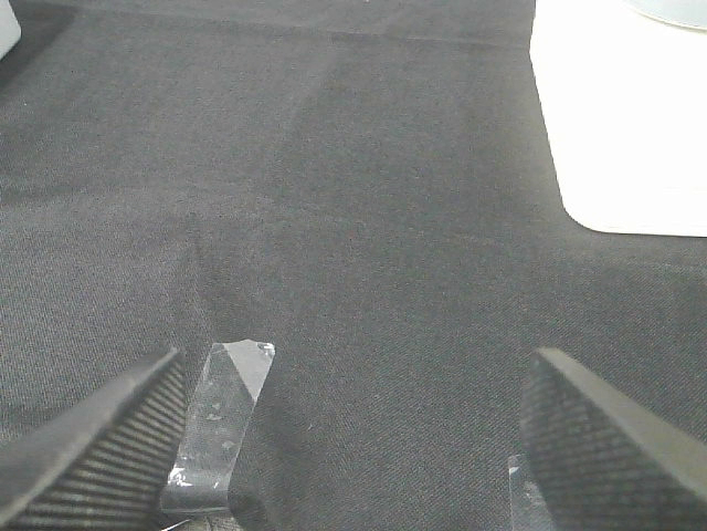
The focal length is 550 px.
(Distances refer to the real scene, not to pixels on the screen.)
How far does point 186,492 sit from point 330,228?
211 mm

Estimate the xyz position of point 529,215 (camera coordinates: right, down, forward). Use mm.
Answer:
(142, -25, 448)

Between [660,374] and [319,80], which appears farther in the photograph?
[319,80]

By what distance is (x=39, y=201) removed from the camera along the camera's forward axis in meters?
0.452

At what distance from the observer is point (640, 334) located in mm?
376

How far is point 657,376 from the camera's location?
1.164 ft

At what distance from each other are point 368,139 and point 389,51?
15.3 cm

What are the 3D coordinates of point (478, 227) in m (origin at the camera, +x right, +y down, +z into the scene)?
(0.099, -0.015, 0.439)

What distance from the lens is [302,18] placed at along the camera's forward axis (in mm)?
653

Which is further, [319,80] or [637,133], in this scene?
[319,80]

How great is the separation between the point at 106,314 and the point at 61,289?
44 millimetres

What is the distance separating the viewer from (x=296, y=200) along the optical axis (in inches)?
17.89

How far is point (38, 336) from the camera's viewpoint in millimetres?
370

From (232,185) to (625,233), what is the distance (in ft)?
1.048

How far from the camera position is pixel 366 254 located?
1.376 ft

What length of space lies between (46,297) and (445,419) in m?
0.284

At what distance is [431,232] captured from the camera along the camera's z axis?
43.4cm

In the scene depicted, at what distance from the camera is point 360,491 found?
0.311 m

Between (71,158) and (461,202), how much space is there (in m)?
0.339

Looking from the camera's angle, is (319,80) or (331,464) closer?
(331,464)

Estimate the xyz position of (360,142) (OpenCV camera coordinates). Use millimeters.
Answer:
(6, -95, 504)
